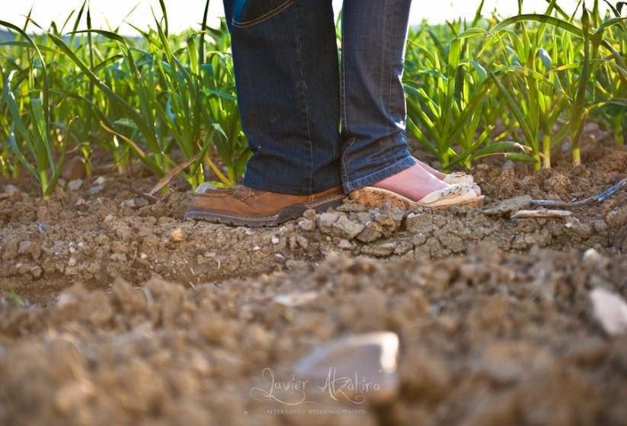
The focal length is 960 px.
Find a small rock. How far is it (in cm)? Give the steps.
Pixel: (355, 368)
Endpoints: (295, 371), (396, 366)
Size in the image = sqrt((396 - 295)**2 + (371 - 366)**2) = 101 px
Physical size ~ 11.2 cm
Depth = focal length * physical size / size in the image = 960 * 11.2 / 101 = 106.5 cm
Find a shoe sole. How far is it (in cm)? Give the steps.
Pixel: (264, 219)
Endpoints: (185, 218), (340, 204)
Size in the image = sqrt((340 - 185)**2 + (218 - 204)**2) = 156 px
Physical size ~ 27.6 cm
Depth = focal length * physical size / size in the image = 960 * 27.6 / 156 = 169.8 cm
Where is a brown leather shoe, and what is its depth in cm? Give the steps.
Pixel: (258, 205)
Endpoints: (185, 213), (345, 196)
Size in the image = sqrt((345 - 185)**2 + (213 - 196)**2) = 161 px
Physical size ~ 28.5 cm
Depth = focal length * physical size / size in the image = 960 * 28.5 / 161 = 169.9 cm
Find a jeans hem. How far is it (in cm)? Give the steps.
Pixel: (378, 174)
Endpoints: (344, 189), (414, 160)
Size in the image = sqrt((414 - 344)**2 + (189 - 160)**2) = 76 px
Physical size ~ 13.3 cm
Depth = focal length * physical size / size in the image = 960 * 13.3 / 76 = 168.0 cm
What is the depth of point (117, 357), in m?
1.072
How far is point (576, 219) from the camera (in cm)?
158.7
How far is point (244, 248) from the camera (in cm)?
161.0
